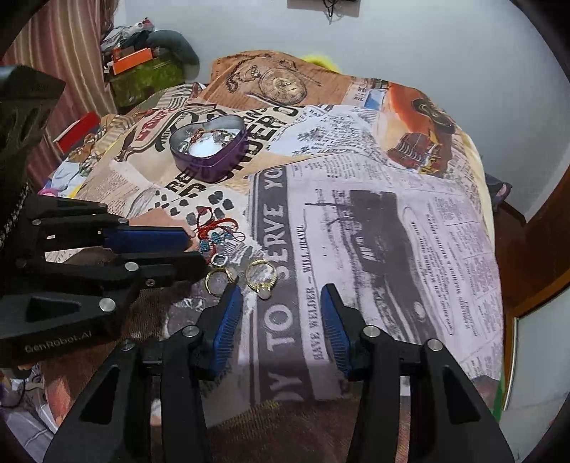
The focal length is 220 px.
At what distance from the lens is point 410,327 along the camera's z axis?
11.8 centimetres

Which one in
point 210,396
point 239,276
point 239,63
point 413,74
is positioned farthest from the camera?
point 413,74

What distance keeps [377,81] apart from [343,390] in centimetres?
83.2

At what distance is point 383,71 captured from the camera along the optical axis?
0.905m

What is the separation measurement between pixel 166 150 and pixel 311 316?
0.297 meters

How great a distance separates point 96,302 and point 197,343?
1.74 inches

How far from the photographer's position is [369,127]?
32.3 centimetres

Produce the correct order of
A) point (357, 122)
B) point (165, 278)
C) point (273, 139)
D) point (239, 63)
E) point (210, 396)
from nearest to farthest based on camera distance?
point (210, 396)
point (165, 278)
point (273, 139)
point (357, 122)
point (239, 63)

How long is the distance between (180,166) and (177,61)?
1.626 metres

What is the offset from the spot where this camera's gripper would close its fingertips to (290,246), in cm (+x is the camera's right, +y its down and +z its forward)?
(0.8, -2.9, 2.1)

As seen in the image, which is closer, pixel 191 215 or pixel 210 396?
pixel 210 396

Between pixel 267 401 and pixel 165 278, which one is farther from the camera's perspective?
pixel 165 278

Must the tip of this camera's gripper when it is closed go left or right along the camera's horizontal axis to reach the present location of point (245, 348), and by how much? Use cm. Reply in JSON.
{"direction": "left", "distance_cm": 1.8}

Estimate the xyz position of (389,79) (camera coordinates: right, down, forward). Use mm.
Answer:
(660, -922, 929)

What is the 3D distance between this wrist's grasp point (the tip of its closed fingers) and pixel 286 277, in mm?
13

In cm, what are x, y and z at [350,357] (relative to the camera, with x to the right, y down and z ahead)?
(2.6, 4.4, 6.8)

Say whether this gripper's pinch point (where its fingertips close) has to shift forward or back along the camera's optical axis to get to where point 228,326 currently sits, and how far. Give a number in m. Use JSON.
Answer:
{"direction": "back", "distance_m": 0.040}

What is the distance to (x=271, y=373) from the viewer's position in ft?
0.298

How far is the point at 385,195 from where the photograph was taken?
19.5 centimetres

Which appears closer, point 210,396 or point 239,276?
point 210,396

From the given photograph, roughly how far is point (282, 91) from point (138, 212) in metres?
0.468

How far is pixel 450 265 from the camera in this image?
0.538ft

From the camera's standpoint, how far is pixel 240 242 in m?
0.152

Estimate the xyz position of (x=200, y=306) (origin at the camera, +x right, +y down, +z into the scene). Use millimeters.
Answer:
(-45, 41, 118)

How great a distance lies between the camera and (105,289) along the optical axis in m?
0.071

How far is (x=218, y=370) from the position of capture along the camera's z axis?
6.9 centimetres

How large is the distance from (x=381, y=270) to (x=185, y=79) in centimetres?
195.9
